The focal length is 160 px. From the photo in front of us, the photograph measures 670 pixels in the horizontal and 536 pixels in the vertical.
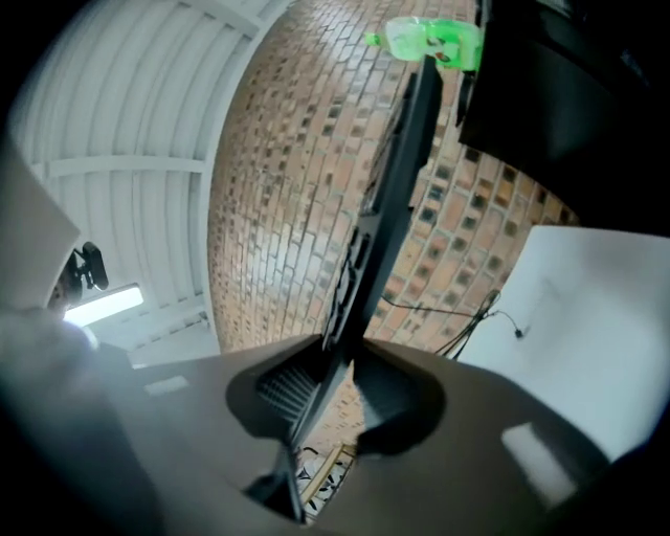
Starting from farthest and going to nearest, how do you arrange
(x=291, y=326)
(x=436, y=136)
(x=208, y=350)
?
(x=208, y=350), (x=291, y=326), (x=436, y=136)

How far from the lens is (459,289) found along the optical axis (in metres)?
0.396

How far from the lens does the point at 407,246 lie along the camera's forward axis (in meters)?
0.447

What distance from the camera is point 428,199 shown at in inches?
15.37

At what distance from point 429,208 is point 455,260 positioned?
0.164m

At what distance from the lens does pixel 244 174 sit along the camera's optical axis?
729 mm

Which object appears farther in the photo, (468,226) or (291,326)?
(291,326)

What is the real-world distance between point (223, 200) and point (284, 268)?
0.691m

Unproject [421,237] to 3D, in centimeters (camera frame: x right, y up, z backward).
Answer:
(24.5, 7.5, -42.3)

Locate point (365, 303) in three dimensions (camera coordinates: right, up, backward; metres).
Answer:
(0.015, -0.021, -0.080)

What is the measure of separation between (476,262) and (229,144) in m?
1.381

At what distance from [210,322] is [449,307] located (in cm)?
235.2

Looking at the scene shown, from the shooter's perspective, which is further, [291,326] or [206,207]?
[206,207]

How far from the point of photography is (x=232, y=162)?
30.13 inches

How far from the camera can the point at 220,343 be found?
1657 mm

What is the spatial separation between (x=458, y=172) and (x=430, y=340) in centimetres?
53.0

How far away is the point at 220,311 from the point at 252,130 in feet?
4.984

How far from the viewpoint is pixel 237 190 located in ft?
2.562

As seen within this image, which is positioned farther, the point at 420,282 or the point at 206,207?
the point at 206,207

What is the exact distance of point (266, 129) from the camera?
600mm

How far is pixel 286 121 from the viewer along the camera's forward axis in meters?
0.543

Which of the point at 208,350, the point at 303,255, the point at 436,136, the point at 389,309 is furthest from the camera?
the point at 208,350

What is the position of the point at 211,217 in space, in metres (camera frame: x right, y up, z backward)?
(-0.956, 0.350, -1.003)
